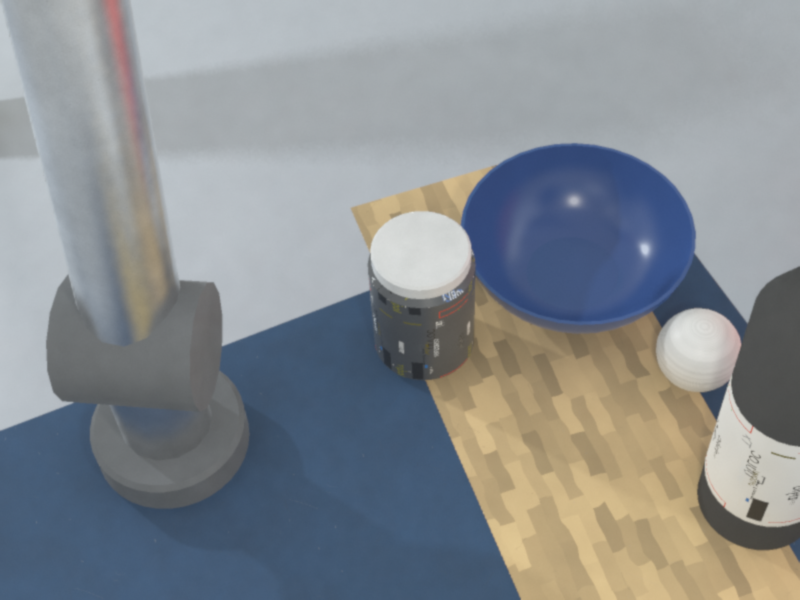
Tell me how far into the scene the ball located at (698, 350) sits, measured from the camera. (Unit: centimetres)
roughly 99.7 cm
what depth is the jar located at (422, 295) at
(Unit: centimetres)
roughly 96.6 cm
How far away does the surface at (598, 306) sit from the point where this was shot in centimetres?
roughly 109.4 cm
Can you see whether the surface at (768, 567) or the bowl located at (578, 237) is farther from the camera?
the bowl located at (578, 237)
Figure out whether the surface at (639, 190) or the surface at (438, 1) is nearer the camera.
the surface at (639, 190)
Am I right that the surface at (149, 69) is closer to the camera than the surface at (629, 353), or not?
nope
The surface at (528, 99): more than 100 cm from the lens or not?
yep
